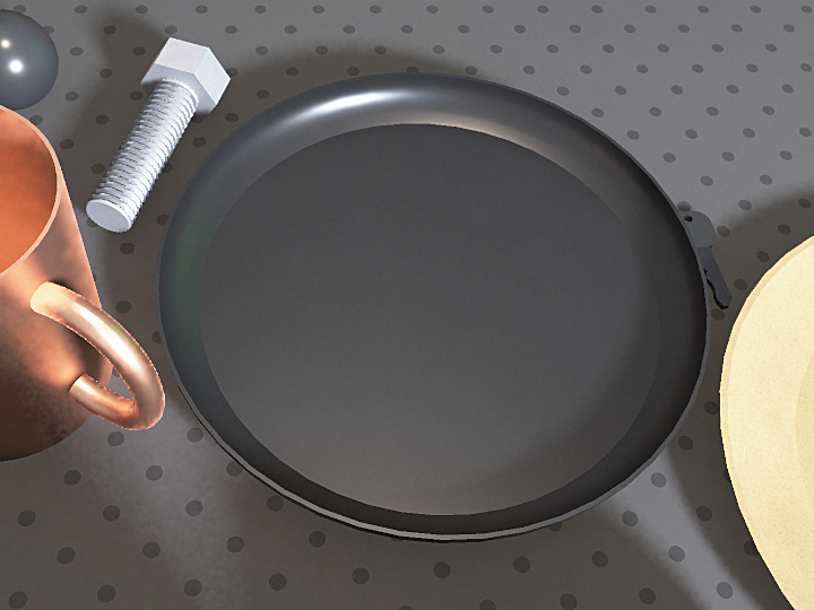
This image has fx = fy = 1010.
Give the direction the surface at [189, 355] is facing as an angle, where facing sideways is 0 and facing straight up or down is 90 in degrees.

53

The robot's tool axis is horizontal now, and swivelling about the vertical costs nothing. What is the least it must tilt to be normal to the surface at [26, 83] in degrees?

11

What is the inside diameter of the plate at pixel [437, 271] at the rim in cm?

21.5

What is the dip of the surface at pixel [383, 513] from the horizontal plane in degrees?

29

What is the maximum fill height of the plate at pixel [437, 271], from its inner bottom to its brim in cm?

1.7

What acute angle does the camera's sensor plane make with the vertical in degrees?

57

